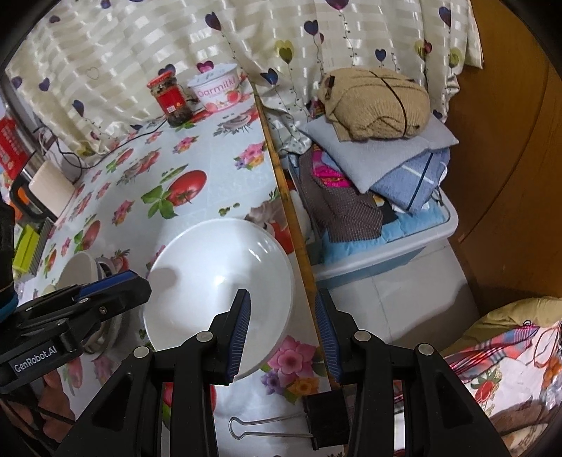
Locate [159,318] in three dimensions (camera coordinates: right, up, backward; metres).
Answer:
(-0.086, -0.056, -0.129)

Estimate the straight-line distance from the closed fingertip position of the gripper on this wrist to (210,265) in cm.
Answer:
6.8

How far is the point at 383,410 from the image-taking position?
1.58 inches

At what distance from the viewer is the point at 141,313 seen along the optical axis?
0.643 feet

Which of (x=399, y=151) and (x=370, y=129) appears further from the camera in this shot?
(x=399, y=151)

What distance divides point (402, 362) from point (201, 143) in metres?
0.391

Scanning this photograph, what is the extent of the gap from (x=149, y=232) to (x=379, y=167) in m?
0.468

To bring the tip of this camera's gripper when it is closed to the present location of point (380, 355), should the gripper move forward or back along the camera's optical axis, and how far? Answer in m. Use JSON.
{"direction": "back", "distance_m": 0.067}

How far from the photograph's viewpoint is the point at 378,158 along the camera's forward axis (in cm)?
43.6

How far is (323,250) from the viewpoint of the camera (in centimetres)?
52.4

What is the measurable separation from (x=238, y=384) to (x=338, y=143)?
1.680 ft

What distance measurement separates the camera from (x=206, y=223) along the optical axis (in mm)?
153

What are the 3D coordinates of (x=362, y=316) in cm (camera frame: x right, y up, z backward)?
(32.3, -30.5, -76.8)

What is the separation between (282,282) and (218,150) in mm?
260

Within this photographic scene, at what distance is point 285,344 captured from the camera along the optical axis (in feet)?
0.508

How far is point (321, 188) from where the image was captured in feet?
1.807

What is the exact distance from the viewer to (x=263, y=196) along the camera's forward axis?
23.2 centimetres

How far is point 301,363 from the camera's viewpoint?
0.475ft

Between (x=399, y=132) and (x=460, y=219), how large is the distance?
1.893 ft

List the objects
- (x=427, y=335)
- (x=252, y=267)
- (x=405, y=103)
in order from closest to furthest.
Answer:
(x=252, y=267) → (x=405, y=103) → (x=427, y=335)

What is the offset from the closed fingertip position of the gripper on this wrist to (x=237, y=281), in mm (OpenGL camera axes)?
(-34, 4, -35)

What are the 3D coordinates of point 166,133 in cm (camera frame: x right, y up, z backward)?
(-26.8, 24.8, -41.5)

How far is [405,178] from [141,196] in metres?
0.558

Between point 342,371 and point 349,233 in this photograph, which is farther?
point 349,233

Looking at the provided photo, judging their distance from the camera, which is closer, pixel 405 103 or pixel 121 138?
pixel 405 103

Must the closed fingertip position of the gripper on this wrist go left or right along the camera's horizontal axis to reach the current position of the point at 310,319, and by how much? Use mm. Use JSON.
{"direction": "right", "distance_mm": 23}

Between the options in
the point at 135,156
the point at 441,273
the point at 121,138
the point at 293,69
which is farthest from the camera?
the point at 441,273
